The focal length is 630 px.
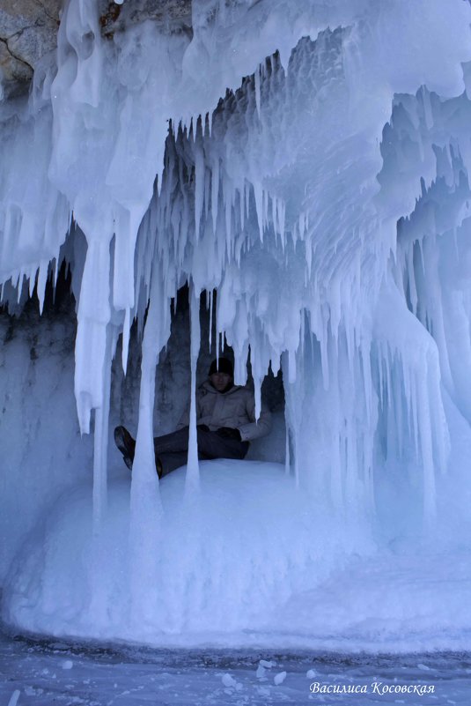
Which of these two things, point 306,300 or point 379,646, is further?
point 306,300

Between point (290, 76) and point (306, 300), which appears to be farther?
point (306, 300)

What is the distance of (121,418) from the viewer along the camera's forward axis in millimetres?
5879

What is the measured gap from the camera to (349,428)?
457cm

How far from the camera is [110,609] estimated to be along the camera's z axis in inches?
142

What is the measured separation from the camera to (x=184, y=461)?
5.01 metres

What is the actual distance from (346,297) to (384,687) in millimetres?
2461

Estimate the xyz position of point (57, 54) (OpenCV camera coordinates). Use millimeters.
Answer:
(-884, -1484, 3137)

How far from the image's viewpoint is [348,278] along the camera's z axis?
4.29m

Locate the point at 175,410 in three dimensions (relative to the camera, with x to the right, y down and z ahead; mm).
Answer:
(-580, 554, 6109)

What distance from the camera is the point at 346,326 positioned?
14.3ft

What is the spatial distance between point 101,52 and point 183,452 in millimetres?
3035

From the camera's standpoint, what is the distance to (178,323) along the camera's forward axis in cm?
623

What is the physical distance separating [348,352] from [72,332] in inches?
104

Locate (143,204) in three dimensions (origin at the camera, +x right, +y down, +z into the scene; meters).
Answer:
(-0.47, -0.75, 3.18)

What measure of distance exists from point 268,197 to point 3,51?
1580mm

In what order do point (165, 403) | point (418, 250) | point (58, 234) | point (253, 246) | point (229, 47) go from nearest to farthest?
point (229, 47) → point (58, 234) → point (253, 246) → point (418, 250) → point (165, 403)

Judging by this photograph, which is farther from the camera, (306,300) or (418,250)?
(418,250)

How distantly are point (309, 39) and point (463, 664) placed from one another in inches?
121

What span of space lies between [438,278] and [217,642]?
131 inches

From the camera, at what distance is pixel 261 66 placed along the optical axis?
324 centimetres

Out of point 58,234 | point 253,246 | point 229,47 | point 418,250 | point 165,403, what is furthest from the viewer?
point 165,403

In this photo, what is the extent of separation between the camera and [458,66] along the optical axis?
2.90 m
